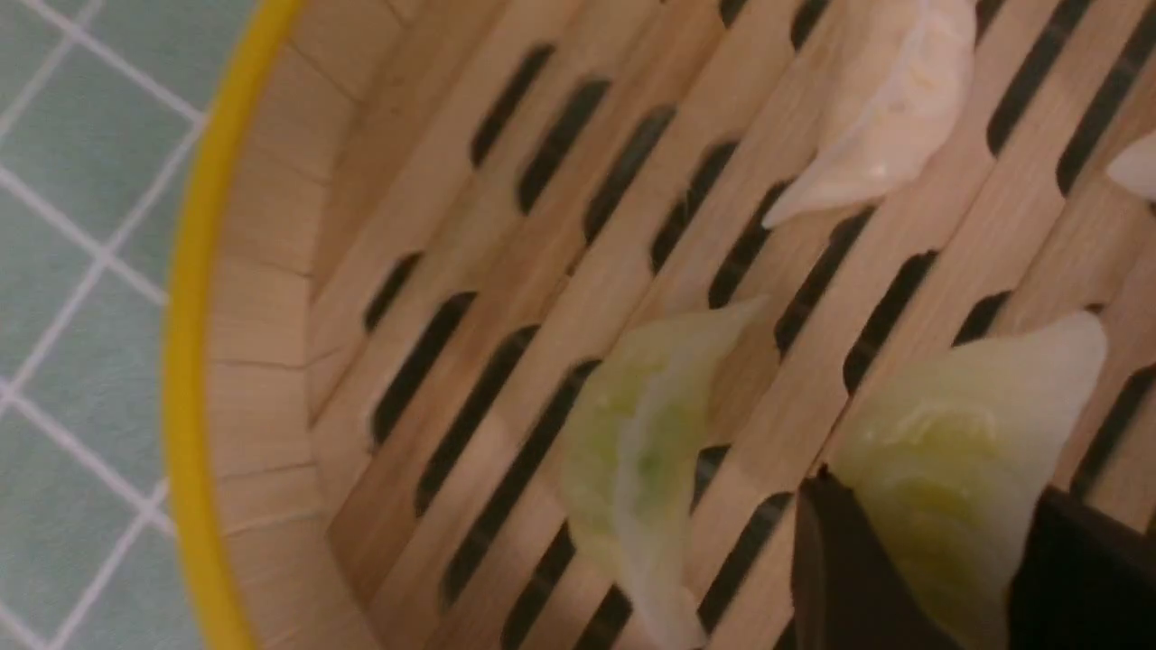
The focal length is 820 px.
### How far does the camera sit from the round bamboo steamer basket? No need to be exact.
About 0.16 metres

